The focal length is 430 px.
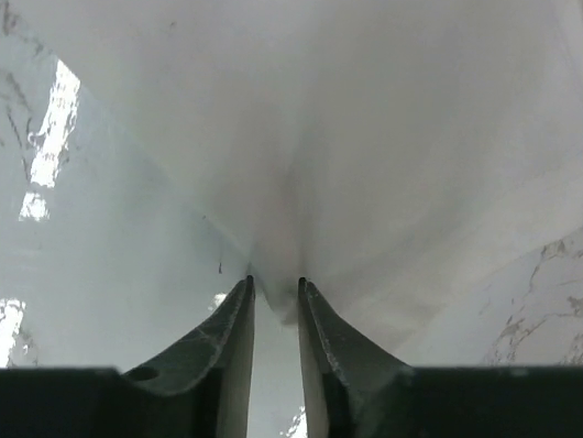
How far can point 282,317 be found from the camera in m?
0.160

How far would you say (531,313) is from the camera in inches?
6.95

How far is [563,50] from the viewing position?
139mm

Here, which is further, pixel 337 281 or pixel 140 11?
pixel 337 281

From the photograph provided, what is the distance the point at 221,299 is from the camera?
15.3 cm

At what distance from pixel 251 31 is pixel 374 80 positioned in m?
0.040

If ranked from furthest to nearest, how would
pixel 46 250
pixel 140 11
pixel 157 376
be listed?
pixel 46 250, pixel 140 11, pixel 157 376

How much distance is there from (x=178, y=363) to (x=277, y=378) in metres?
0.099

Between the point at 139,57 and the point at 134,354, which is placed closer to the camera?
the point at 139,57

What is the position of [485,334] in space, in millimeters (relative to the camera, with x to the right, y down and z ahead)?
(80, 47, 177)

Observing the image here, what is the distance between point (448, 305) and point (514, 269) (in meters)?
0.029

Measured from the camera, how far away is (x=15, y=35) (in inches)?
4.53

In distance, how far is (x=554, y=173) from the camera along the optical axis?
0.154 m

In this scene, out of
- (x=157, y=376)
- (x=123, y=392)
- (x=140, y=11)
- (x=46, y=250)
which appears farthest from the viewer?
(x=46, y=250)

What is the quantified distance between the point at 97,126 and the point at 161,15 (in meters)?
0.037

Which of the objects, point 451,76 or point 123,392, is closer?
point 123,392

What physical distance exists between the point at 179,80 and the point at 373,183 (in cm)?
6.9

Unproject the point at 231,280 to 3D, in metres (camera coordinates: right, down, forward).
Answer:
(-0.021, 0.022, 0.151)

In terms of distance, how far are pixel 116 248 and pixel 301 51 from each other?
86mm

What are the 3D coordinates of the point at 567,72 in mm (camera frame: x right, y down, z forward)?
(89, -48, 142)

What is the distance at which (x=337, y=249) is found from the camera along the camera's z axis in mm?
153

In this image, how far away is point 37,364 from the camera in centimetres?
15.2

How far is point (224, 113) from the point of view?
0.130m
